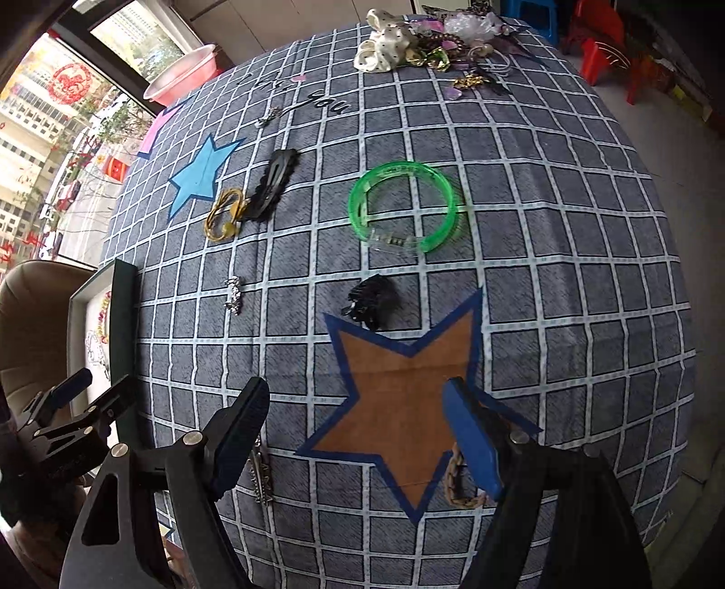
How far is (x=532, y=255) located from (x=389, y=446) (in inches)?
6.35

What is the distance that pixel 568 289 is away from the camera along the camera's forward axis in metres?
0.150

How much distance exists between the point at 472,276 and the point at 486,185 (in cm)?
7.5

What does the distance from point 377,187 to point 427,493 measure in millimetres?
225

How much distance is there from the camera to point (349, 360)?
0.183m

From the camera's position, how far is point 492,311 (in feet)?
0.539

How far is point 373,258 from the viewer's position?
19.2 centimetres

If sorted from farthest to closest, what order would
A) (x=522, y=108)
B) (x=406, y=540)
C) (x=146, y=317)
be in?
(x=146, y=317) > (x=522, y=108) > (x=406, y=540)

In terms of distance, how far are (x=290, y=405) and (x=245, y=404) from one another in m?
0.104

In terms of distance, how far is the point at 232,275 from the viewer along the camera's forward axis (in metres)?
0.223

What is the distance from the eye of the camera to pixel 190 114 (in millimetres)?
331

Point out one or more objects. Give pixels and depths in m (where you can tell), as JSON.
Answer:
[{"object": "brown star", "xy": [403, 399], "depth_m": 0.169}, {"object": "green bangle", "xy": [406, 206]}, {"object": "spiked silver clip", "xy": [262, 476], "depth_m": 0.181}, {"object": "gold chain", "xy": [454, 482]}]

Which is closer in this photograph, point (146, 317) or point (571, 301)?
point (571, 301)

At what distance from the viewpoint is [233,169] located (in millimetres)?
253

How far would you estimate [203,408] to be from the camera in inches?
8.25

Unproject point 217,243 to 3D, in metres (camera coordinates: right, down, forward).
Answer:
(-0.130, -0.062, 0.236)

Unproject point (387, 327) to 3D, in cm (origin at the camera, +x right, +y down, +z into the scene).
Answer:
(2.1, 1.2, 18.1)

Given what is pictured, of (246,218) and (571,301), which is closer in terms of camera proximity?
(571,301)
